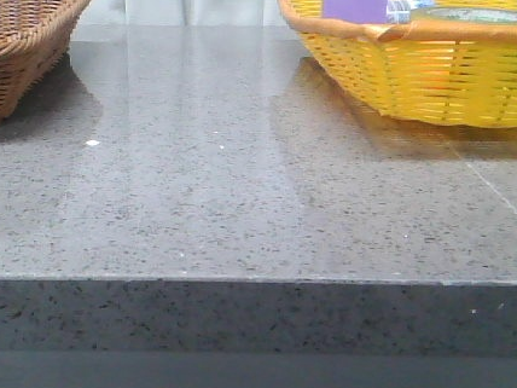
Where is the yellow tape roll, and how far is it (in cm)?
(457, 15), 57.3 cm
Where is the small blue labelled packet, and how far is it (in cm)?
(398, 11), 64.0 cm
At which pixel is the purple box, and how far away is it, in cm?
(358, 4), 56.8 cm
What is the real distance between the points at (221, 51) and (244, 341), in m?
0.650
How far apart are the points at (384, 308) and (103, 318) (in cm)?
12.1
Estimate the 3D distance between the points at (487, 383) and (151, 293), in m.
0.176
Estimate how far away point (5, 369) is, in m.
0.294
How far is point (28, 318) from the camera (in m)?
0.259
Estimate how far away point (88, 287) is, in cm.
25.2
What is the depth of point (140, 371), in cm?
29.4
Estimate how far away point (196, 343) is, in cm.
26.3
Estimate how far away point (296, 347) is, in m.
0.262
